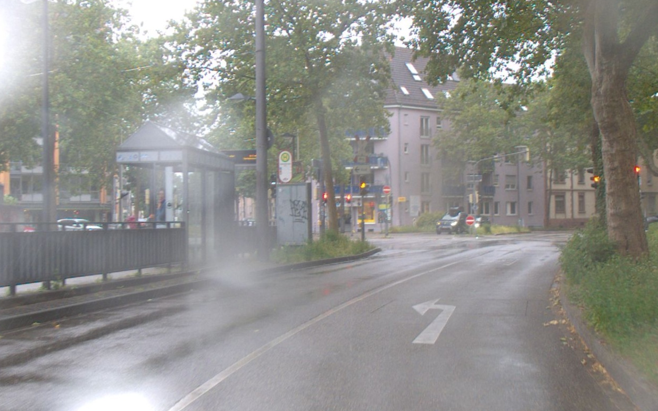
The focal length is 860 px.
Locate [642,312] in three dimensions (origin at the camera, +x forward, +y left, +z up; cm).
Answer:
(895, -319, -104)

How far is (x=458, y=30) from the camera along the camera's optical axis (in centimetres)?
2597

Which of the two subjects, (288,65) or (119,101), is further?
(119,101)

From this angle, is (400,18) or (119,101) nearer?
(400,18)

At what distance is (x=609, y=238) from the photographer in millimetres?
16262

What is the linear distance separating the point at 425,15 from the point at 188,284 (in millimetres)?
11628

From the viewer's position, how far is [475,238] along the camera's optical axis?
60039 millimetres

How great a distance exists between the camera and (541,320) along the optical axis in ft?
34.9

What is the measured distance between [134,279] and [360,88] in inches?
833

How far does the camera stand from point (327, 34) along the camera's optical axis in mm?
34769

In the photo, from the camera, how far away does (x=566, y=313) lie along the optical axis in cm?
1131

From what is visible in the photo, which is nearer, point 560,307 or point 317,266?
point 560,307

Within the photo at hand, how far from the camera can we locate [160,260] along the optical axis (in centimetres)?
1695

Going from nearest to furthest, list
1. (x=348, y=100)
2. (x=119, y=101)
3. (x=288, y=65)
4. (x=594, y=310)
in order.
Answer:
(x=594, y=310) < (x=288, y=65) < (x=348, y=100) < (x=119, y=101)

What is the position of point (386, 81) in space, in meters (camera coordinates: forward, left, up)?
(33.43, -2.24, 4.59)

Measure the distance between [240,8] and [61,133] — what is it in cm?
1394

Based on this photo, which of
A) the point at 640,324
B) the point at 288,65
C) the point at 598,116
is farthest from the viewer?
the point at 288,65

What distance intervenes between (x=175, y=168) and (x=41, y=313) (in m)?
7.54

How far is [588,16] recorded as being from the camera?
17.2 meters

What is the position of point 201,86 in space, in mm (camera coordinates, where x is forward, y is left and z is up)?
(33671, 5048, 4472)

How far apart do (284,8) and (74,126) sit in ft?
59.7

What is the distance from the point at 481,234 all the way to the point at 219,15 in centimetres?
3972

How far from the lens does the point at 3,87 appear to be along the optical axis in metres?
44.2
